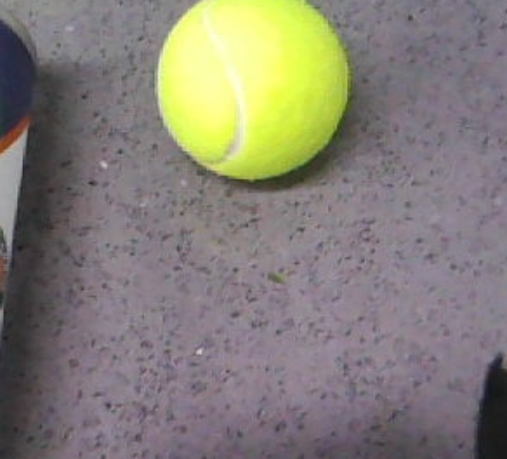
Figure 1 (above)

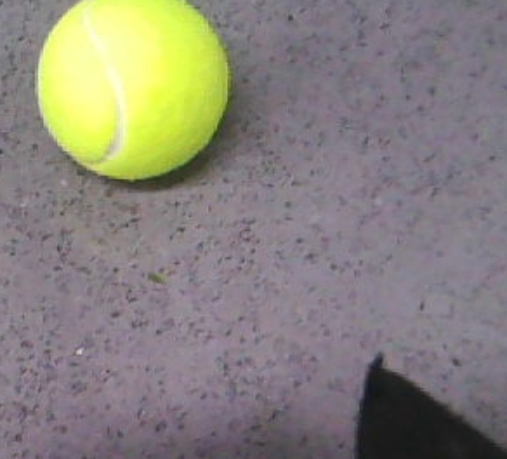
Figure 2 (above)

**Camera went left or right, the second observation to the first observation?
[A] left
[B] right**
A

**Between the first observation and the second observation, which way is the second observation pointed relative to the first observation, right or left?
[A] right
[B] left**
A

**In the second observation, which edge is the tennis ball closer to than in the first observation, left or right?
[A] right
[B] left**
B

